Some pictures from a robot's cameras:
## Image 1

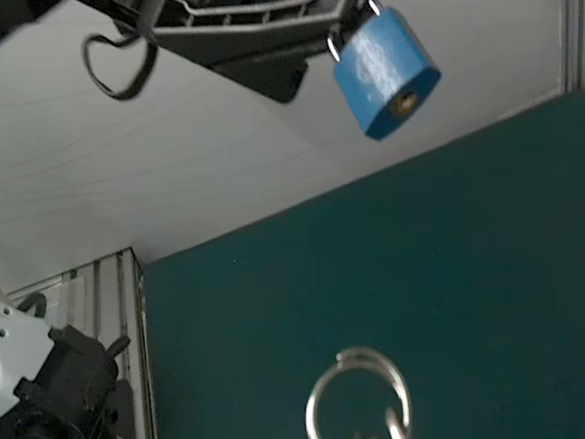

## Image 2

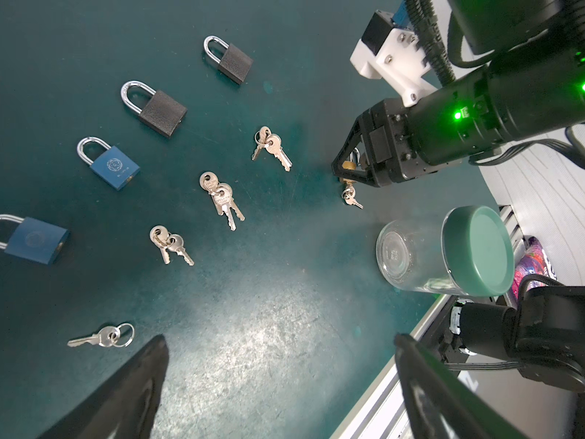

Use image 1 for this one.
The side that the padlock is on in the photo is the right.
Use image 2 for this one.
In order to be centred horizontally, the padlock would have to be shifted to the right.
